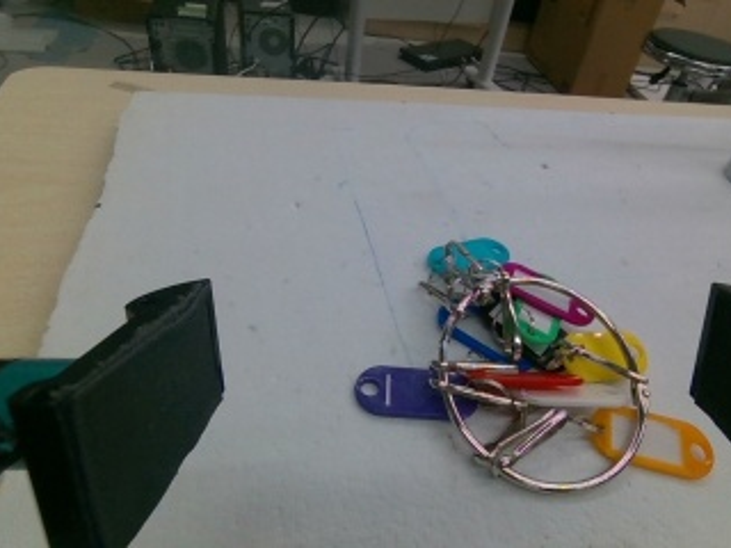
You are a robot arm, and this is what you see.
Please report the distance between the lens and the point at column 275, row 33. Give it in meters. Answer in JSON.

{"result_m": 1.518}

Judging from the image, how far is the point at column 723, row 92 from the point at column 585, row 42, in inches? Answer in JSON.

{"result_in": 23.4}

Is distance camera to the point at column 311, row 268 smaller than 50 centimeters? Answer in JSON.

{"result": true}

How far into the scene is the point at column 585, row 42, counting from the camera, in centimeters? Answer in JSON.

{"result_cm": 206.9}

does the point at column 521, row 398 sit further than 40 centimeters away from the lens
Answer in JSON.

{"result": false}

